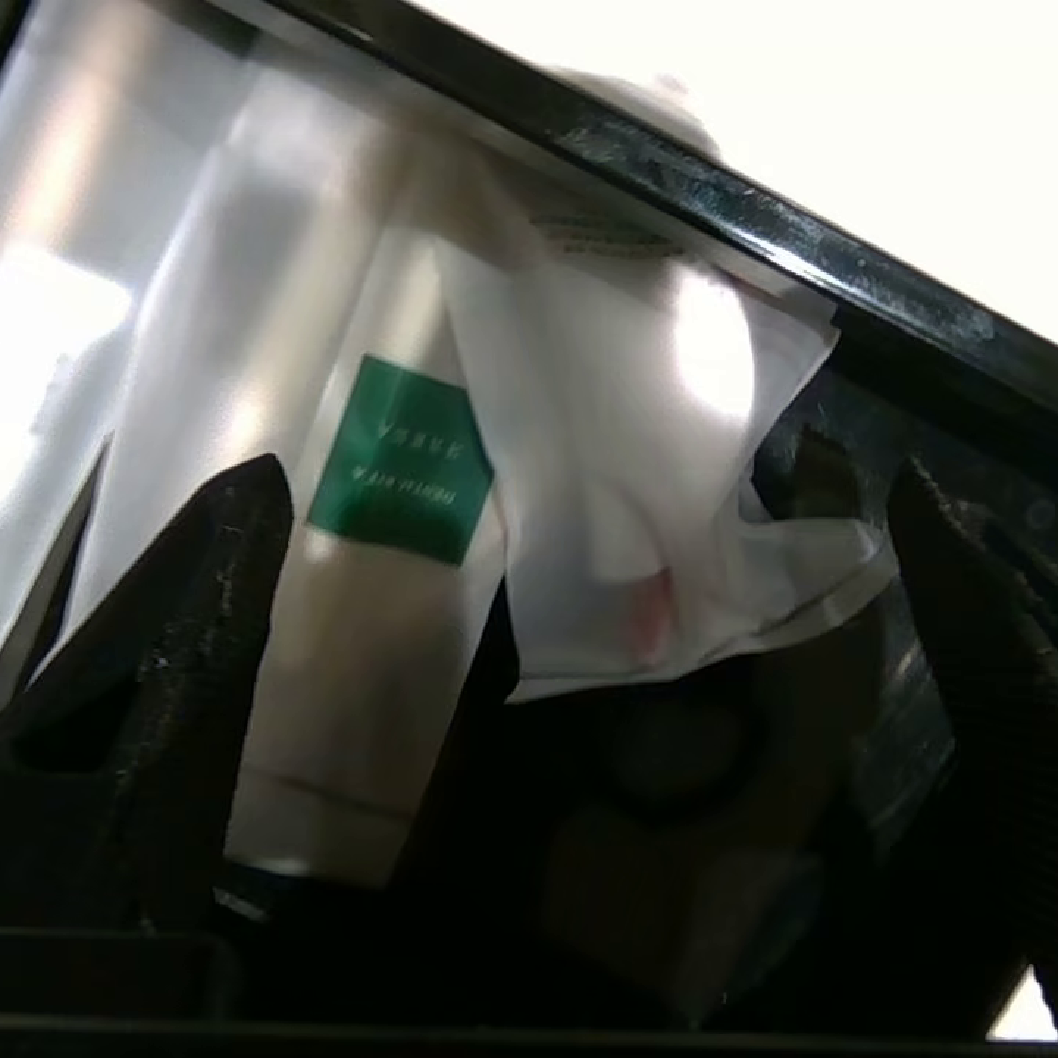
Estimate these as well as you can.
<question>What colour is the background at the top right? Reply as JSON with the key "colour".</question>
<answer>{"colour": "white"}</answer>
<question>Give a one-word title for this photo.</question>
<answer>Packaging</answer>
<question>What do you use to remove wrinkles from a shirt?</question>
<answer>An iron or steamer</answer>
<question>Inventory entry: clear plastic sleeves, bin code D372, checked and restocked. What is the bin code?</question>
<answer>D372</answer>
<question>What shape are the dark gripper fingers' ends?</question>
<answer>Tapered, pointed</answer>
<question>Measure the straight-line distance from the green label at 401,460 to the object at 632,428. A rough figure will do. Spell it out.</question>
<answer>four centimetres</answer>
